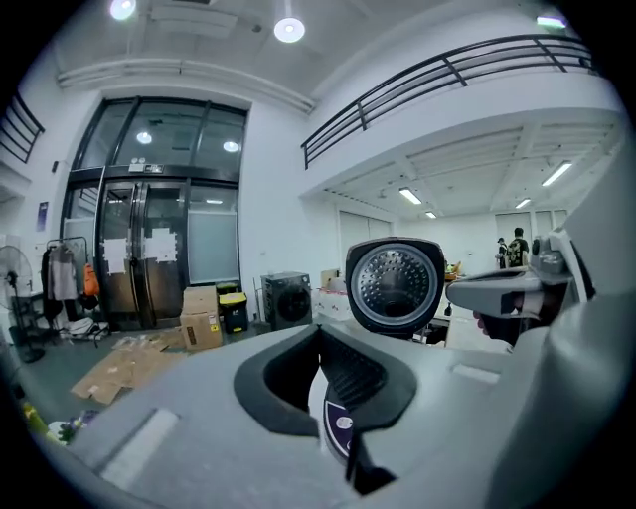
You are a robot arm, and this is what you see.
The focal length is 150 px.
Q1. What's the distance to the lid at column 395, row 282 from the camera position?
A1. 1.2 ft

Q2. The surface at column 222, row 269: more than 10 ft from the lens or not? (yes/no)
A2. no

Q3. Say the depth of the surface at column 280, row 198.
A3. 9.3 ft

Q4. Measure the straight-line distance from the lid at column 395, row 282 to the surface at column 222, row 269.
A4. 9.3 ft

